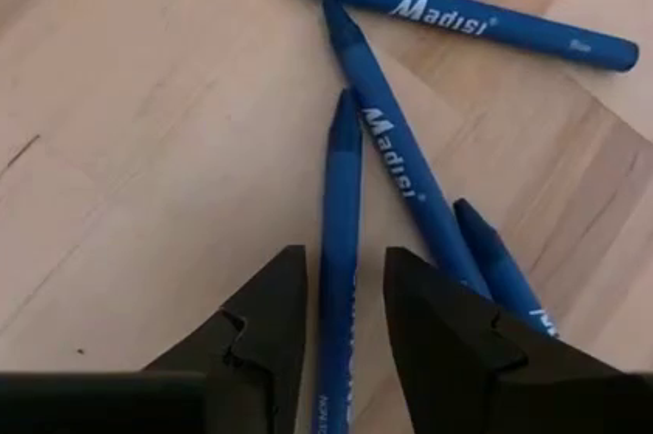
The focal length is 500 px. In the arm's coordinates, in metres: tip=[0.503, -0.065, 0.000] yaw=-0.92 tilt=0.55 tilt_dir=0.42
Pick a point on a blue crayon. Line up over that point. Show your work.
Blue crayon: pixel (342, 191)
Where the gripper would land: (350, 264)
Gap right in the image ≈ -0.002 m
Gap up in the image ≈ 0.015 m
Image right, in the arm's axes = (cos(yaw), sin(yaw)) = (cos(-0.92), sin(-0.92)) = (0.606, -0.796)
Image up, in the arm's axes = (-sin(yaw), cos(yaw)) = (0.796, 0.606)
Move = gap right · image right + gap up · image up = -0.002 · (0.606, -0.796) + 0.015 · (0.796, 0.606) = (0.011, 0.011) m
Target = tip + move = (0.503, -0.065) + (0.011, 0.011) = (0.514, -0.054) m
Length of the move = √(0.011² + 0.011²) = 0.016 m
Already lined up (within 0.02 m)? 0.016 < 0.02, so yes
